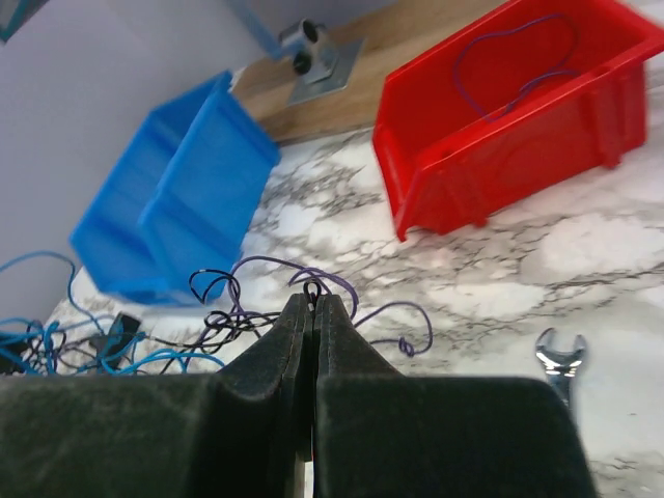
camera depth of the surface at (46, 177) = 68.0 cm
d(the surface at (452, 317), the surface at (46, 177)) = 71.9 cm
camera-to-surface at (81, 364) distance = 50.1 cm
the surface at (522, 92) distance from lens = 33.0 cm
